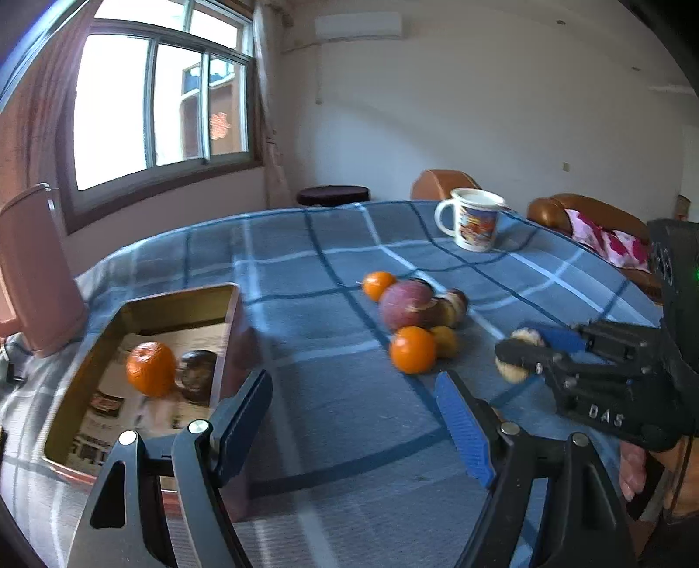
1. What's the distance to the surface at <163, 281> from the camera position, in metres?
0.328
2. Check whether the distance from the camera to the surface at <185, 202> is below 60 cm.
No
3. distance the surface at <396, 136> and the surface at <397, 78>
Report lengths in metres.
0.604
